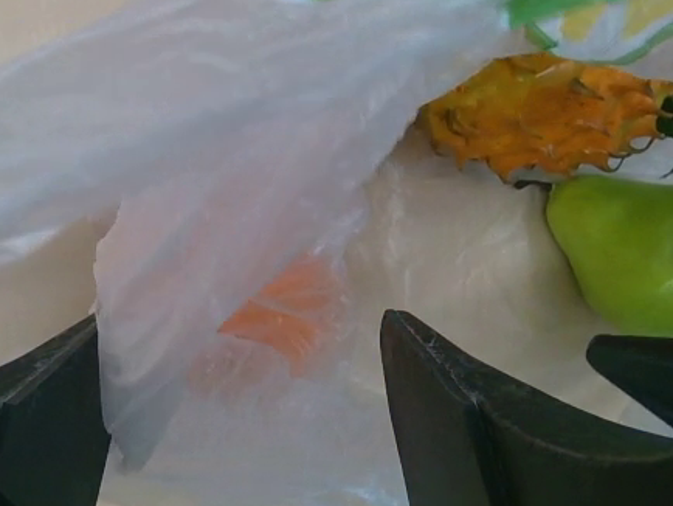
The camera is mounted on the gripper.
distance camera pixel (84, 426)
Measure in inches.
4.4 inches
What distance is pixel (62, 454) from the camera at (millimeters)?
102 millimeters
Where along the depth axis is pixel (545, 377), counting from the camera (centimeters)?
32.7 centimeters
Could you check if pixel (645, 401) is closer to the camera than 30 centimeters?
Yes
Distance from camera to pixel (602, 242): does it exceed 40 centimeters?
No
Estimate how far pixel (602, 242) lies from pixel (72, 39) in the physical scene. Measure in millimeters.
240 millimeters
